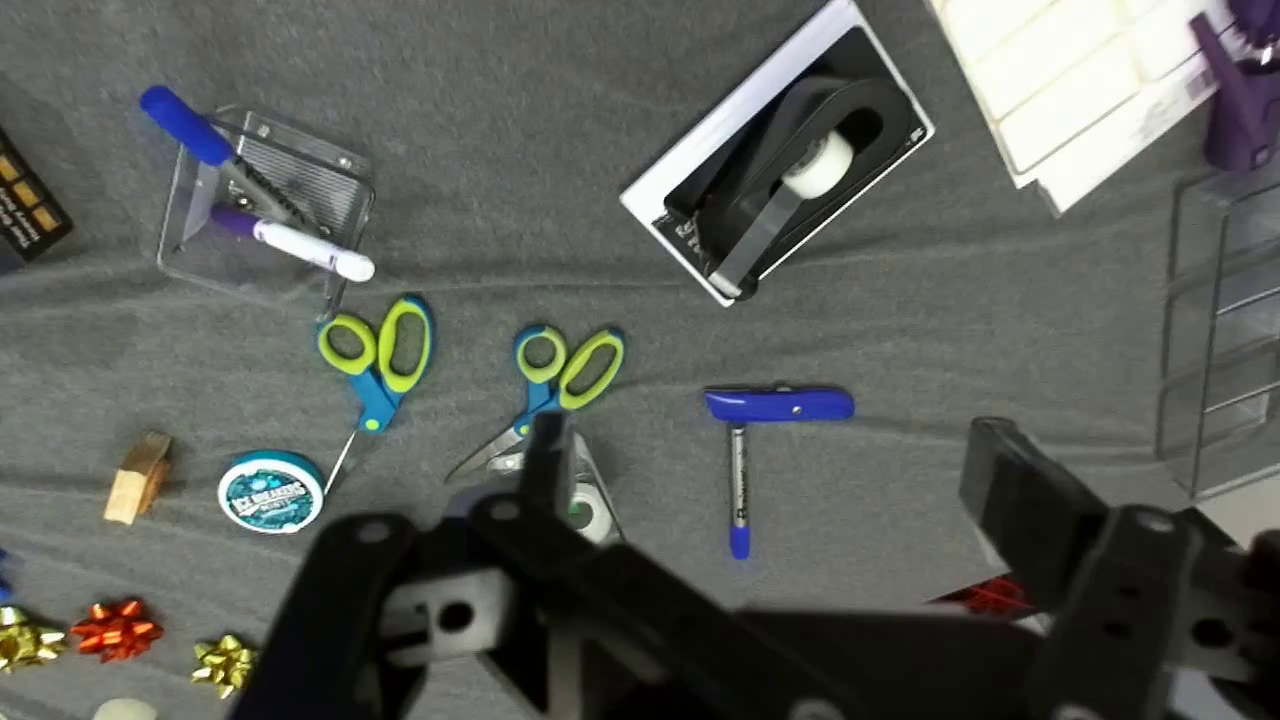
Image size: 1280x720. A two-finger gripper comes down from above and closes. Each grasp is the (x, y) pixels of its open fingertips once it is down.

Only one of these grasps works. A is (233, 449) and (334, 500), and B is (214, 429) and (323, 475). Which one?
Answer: A

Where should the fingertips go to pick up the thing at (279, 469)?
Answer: [[217, 472], [331, 501]]

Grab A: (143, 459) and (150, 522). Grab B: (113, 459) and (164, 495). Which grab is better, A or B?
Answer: B

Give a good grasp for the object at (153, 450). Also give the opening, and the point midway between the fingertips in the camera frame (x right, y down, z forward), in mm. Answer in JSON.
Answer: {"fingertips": [[112, 462], [178, 480]], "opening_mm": 45, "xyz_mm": [-372, 81, 554]}

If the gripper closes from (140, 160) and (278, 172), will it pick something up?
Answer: Yes

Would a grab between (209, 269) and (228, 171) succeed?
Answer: No

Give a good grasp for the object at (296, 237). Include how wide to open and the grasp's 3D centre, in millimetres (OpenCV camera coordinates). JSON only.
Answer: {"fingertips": [[162, 177], [269, 260]], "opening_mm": 71, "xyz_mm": [-254, -87, 442]}

